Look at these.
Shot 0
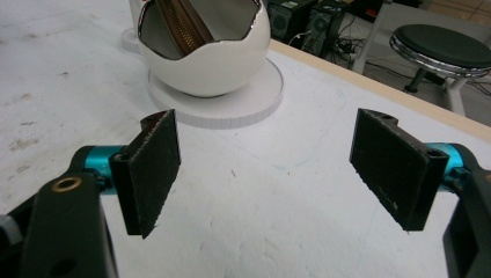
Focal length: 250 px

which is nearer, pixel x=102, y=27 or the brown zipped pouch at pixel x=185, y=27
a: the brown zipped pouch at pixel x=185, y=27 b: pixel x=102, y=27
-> a: the brown zipped pouch at pixel x=185, y=27
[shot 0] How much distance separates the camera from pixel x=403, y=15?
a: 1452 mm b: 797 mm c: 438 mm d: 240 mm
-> a: 1452 mm
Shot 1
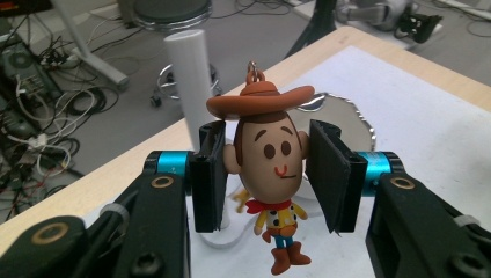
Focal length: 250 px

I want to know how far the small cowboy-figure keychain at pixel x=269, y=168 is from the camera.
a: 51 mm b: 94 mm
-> b: 94 mm
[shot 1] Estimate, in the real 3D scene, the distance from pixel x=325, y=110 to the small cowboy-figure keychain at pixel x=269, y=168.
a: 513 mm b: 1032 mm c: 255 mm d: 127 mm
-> c: 255 mm
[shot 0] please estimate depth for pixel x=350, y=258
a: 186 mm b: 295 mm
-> a: 186 mm
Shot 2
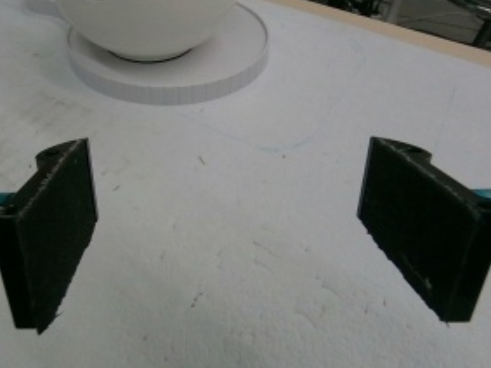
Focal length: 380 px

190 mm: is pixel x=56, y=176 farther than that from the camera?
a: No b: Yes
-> a: No
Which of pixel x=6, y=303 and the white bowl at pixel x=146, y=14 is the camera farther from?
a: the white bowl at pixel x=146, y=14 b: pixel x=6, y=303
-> a: the white bowl at pixel x=146, y=14
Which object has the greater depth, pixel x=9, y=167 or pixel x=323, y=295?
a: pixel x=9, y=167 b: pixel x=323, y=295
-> a: pixel x=9, y=167
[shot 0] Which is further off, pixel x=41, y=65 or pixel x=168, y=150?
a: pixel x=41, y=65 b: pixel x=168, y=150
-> a: pixel x=41, y=65
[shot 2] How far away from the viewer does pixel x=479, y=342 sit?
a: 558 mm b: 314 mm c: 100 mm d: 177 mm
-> d: 177 mm
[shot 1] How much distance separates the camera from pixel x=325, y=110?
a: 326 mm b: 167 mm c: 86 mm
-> a: 326 mm
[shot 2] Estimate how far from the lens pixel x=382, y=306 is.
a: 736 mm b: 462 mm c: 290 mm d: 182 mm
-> d: 182 mm
